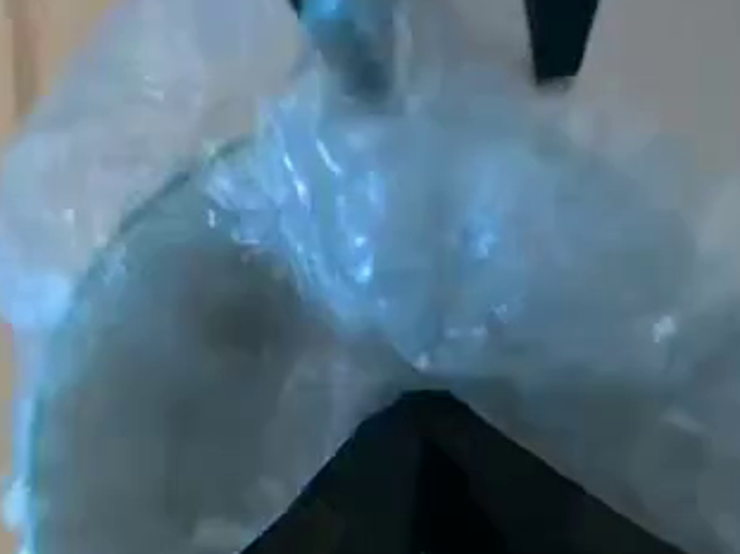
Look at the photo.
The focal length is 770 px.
[INFO] the bunched bubble wrap at (427, 355) observed depth: 4.0 inches
[INFO] the surface at (560, 8) observed depth: 2.9 inches
[INFO] the surface at (27, 63) observed depth: 9.1 inches
[INFO] the surface at (515, 450) observed depth: 3.3 inches
[INFO] the surface at (20, 124) observed depth: 8.9 inches
[INFO] the surface at (281, 519) observed depth: 2.6 inches
